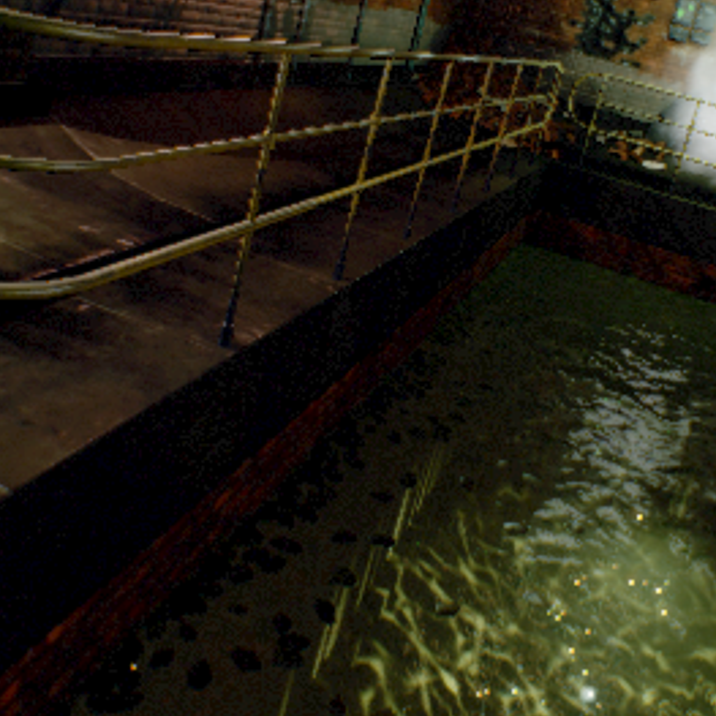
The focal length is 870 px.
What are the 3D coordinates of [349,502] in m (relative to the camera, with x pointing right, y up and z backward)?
(-0.03, -1.09, -7.27)

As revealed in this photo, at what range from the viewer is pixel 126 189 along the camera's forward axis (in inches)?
200

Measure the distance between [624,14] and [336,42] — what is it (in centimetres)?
566

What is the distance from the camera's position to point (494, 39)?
43.4 feet

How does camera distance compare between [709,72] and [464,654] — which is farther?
[709,72]

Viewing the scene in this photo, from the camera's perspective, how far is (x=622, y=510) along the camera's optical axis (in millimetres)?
12365

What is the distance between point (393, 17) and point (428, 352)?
4.85m

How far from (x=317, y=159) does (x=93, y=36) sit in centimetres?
497

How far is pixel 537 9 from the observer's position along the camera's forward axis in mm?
12845

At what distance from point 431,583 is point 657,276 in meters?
4.86

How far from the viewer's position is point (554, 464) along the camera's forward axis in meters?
12.7

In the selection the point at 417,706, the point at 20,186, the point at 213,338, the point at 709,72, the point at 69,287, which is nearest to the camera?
the point at 69,287

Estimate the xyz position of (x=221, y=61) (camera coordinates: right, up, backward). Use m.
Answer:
(-1.14, 2.54, -7.21)

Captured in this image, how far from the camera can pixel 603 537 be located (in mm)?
12175

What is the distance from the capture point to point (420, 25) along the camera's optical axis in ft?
37.2

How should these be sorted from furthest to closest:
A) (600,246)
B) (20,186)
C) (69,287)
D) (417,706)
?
1. (600,246)
2. (417,706)
3. (20,186)
4. (69,287)

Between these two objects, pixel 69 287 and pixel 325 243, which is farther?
pixel 325 243

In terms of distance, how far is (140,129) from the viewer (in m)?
5.82

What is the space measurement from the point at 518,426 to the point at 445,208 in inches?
241

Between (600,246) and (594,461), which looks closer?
(600,246)

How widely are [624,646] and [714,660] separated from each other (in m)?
1.03

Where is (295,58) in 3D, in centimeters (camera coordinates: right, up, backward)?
(-61, 297, -829)

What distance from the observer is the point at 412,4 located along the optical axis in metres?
11.0
